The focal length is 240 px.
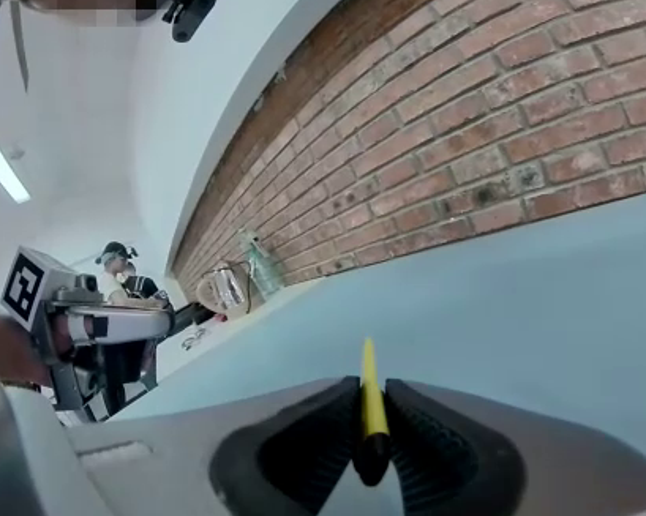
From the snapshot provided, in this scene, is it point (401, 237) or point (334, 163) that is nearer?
point (401, 237)

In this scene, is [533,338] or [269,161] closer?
[533,338]

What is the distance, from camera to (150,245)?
10.201 ft

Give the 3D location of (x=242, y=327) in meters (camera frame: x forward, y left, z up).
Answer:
(0.699, 0.243, -0.204)

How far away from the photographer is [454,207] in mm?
459

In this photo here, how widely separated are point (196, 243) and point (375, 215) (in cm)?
171.6

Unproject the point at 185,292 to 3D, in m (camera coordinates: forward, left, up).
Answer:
(3.169, 1.901, -0.461)

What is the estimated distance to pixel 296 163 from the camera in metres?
0.757

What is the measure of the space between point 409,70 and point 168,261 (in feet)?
9.712

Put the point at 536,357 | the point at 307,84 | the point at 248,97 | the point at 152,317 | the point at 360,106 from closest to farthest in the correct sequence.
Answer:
1. the point at 536,357
2. the point at 152,317
3. the point at 360,106
4. the point at 307,84
5. the point at 248,97

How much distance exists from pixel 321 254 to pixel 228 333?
0.392 m

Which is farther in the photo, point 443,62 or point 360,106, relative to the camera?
point 360,106

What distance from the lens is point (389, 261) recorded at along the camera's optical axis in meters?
0.628

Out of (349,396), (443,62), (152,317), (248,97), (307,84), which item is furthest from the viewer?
(248,97)

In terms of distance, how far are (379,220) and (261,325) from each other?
41.7cm

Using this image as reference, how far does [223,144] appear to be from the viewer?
0.923 metres

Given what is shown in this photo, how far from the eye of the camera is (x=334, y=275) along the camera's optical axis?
81.1 cm

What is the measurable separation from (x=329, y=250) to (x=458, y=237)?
0.425 metres

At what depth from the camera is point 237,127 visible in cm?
84.2

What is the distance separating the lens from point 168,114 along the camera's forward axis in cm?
111.8

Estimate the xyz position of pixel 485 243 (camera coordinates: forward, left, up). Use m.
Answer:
(0.386, -0.305, 0.029)

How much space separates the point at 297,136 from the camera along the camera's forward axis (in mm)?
711

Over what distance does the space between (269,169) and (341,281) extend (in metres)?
0.506
